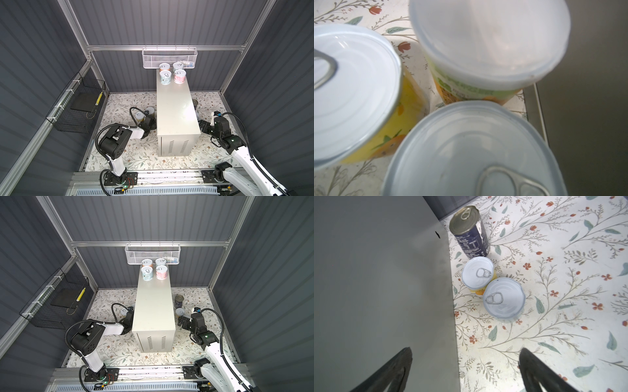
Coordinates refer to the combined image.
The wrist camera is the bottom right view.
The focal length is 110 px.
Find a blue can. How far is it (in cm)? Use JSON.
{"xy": [469, 231], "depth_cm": 23.7}
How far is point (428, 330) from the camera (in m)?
0.20
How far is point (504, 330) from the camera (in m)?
0.24
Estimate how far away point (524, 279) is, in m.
0.26
